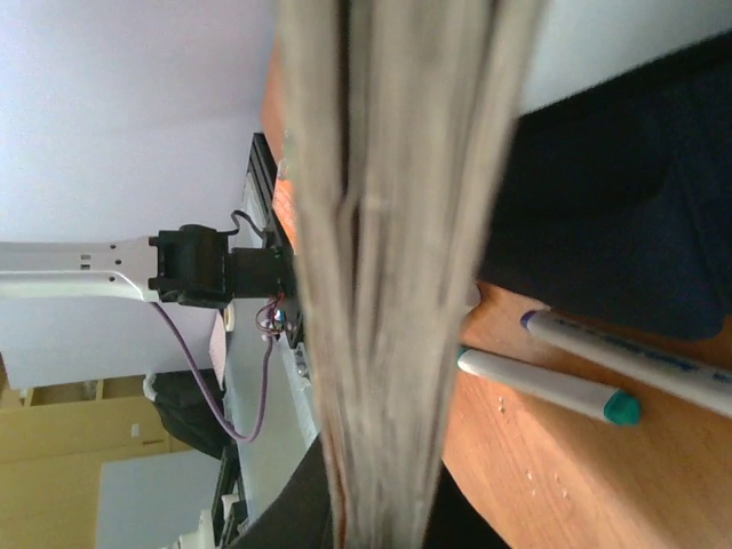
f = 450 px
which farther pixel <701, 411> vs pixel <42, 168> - pixel <42, 168>
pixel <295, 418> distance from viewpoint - 52.7 centimetres
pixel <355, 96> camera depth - 6.0 centimetres
